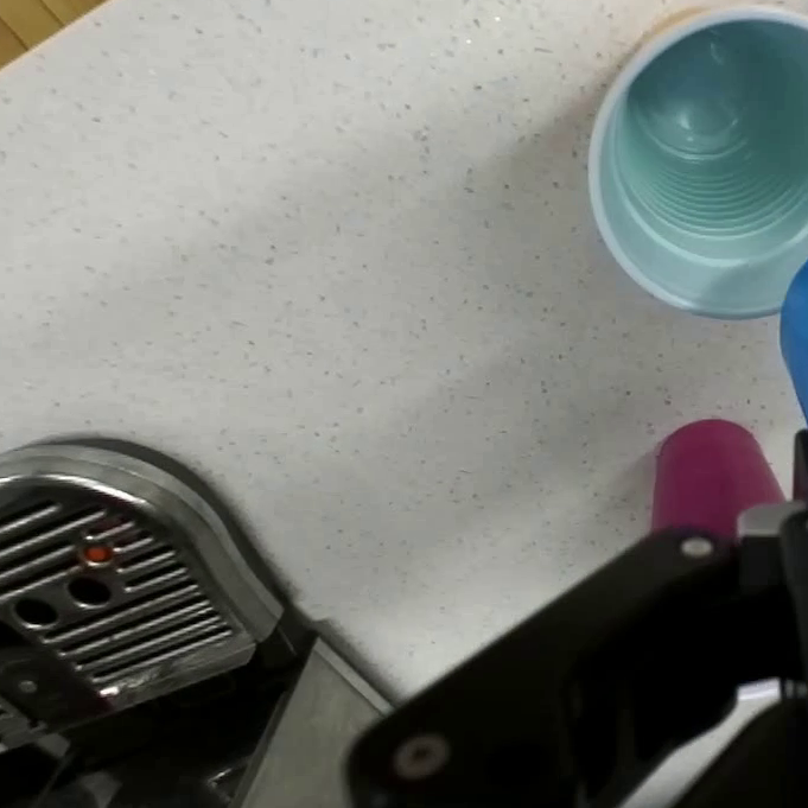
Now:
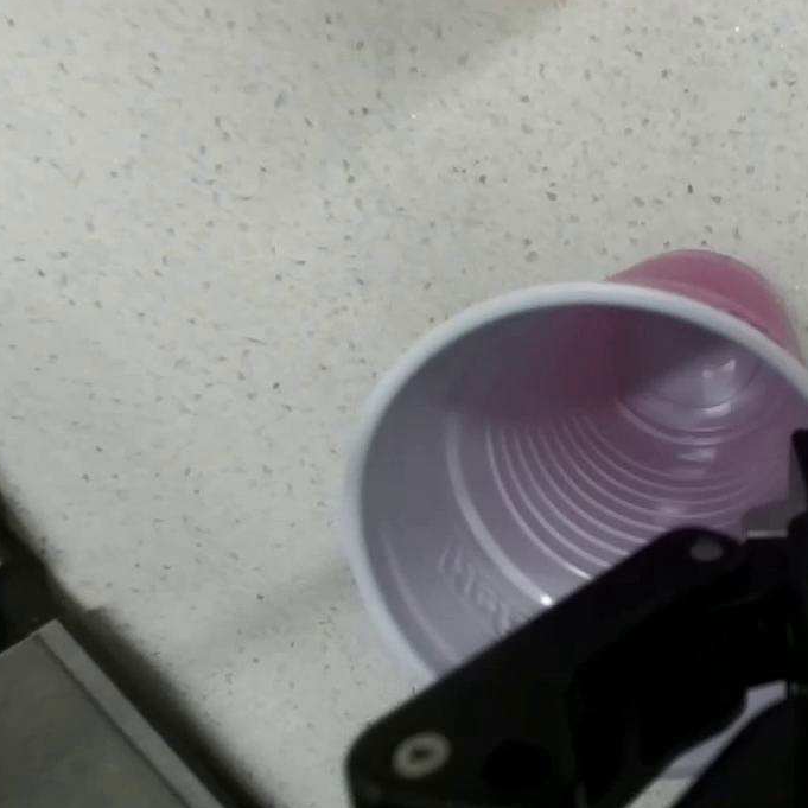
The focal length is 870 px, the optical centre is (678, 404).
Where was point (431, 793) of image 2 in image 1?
on the gripper
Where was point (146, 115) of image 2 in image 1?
[398, 362]
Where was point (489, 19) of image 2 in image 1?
[626, 327]
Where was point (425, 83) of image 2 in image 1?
[583, 355]
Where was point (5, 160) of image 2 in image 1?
[293, 381]
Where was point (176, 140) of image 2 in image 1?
[417, 376]
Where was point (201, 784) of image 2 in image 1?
hidden
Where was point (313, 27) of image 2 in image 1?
[518, 324]
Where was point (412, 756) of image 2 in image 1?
on the gripper
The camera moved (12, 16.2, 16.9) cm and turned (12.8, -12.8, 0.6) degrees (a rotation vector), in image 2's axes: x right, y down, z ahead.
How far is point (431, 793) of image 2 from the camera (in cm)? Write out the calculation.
Same point in image 1: it moves with the camera, so can't triangulate
Depth: about 8.1 cm
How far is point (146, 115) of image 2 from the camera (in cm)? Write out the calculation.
Same point in image 1: (398, 362)
Lens distortion: small
Corrected for the turn = (398, 362) rotated by (-12.8, 12.8, -0.6) degrees = (600, 558)
Parallax in x = 600 - 146 = 454 px
Pixels from centre = 600 - 678 = -78 px
Depth = (focal length * move right - pixels from centre * move ahead) / parallax = (870 * 12 - (-78) * 16.9) / 454 = (10440 - (-1318.2)) / 454 = 11758.2 / 454 = 25.9 cm
